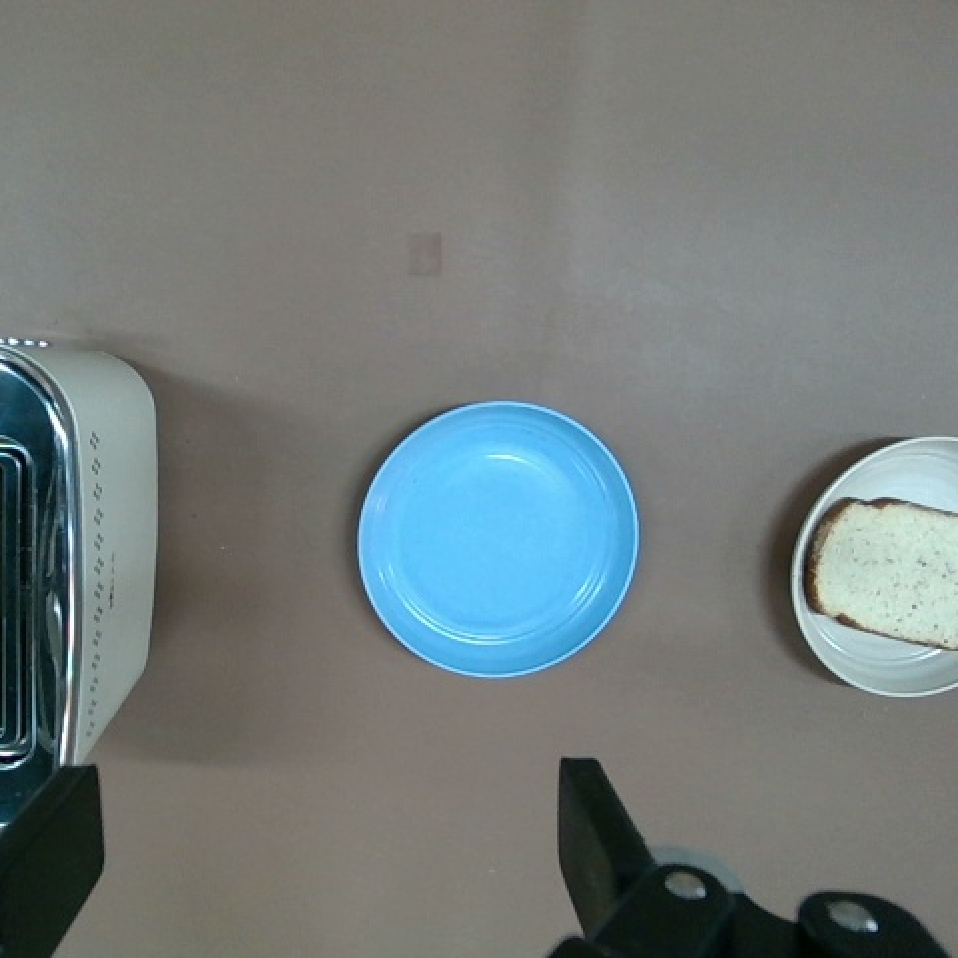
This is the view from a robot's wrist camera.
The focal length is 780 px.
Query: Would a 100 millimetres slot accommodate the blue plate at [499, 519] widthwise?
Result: no
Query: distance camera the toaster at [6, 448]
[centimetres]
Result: approx. 35.7 centimetres
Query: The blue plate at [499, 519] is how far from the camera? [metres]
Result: approx. 0.556 metres
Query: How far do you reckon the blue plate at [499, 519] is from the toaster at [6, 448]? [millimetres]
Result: approx. 329 millimetres
